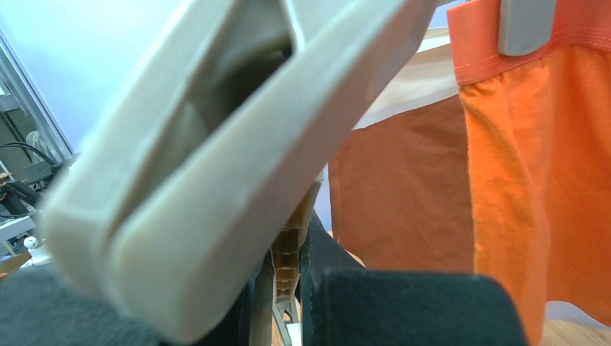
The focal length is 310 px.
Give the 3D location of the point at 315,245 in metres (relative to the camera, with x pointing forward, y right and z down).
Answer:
(0.094, 0.004, 0.022)

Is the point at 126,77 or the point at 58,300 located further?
the point at 126,77

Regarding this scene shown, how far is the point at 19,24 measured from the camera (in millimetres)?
632

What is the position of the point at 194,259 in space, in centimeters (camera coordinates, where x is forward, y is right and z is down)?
(3.6, -1.3, 1.0)

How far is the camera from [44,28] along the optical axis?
0.640 meters

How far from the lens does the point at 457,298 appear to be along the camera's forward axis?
3.2 centimetres

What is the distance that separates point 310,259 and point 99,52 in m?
0.789

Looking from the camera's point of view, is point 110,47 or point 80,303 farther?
point 110,47

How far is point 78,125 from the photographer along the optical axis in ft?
2.310

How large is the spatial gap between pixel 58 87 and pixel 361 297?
2.842 ft

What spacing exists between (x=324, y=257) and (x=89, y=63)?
2.617 ft

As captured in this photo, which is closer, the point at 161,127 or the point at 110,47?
the point at 161,127

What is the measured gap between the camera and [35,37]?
643 mm

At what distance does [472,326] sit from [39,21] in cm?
88.7

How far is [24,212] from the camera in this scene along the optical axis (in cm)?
115.3

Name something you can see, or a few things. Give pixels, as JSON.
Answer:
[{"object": "orange underwear", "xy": [533, 180]}, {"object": "close hanger", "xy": [216, 166]}]

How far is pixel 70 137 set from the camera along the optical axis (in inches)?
27.91

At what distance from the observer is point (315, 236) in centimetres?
10.1
